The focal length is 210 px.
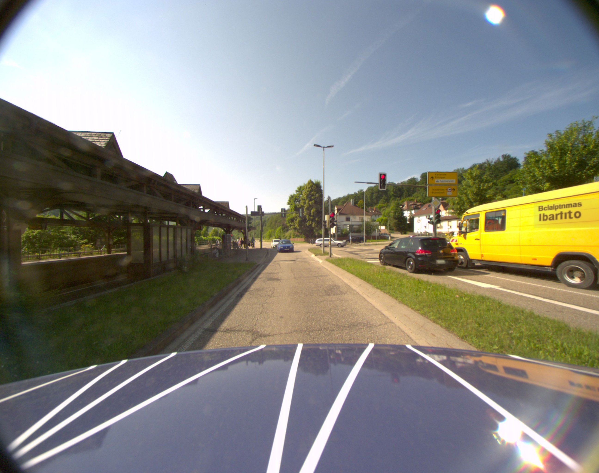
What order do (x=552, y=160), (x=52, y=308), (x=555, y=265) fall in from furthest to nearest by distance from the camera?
1. (x=552, y=160)
2. (x=555, y=265)
3. (x=52, y=308)

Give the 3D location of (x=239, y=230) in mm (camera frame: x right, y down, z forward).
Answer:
(-8622, -1248, 29918)

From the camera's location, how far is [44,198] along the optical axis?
16.3ft

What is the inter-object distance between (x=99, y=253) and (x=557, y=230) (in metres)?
35.7

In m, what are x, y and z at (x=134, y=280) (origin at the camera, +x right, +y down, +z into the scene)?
(-6.50, 1.65, 8.23)

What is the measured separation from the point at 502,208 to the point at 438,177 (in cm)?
992

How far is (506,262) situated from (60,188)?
12.8m

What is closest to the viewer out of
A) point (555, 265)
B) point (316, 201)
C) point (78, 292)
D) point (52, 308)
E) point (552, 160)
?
point (52, 308)

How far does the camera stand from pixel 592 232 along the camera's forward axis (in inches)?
206

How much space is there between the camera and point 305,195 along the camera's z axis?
56561 mm

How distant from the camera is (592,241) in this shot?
522 centimetres

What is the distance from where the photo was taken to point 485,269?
953cm

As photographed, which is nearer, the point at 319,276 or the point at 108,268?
the point at 319,276

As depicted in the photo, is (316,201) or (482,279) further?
(316,201)

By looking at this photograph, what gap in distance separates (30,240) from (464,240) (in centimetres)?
3963

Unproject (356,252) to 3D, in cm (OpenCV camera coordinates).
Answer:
(555, 139, 2092)

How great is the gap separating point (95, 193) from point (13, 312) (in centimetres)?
333

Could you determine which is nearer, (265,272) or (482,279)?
(482,279)

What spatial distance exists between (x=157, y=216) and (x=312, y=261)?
950 centimetres

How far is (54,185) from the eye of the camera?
4452 millimetres

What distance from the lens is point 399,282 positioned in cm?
675

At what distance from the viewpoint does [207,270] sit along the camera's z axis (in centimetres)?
1029

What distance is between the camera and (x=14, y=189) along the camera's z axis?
3.82 meters
